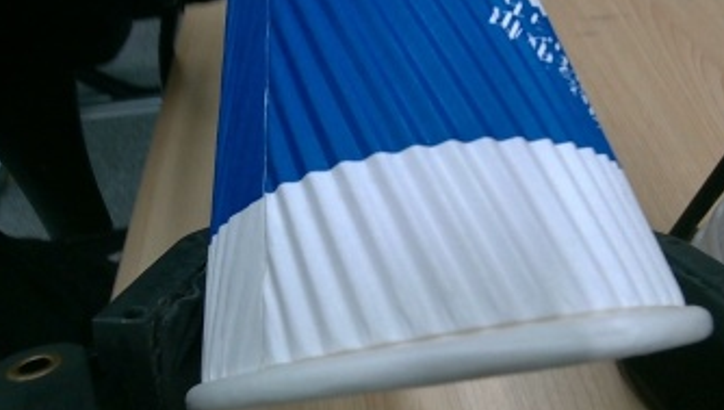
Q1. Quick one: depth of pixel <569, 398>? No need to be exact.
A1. 7 inches

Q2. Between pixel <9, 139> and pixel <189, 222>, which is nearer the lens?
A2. Pixel <189, 222>

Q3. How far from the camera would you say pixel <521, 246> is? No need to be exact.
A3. 2 inches

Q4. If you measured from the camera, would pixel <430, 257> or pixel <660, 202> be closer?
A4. Pixel <430, 257>

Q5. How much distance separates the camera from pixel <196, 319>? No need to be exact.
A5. 3 inches

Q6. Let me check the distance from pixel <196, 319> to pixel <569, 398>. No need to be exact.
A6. 6 inches

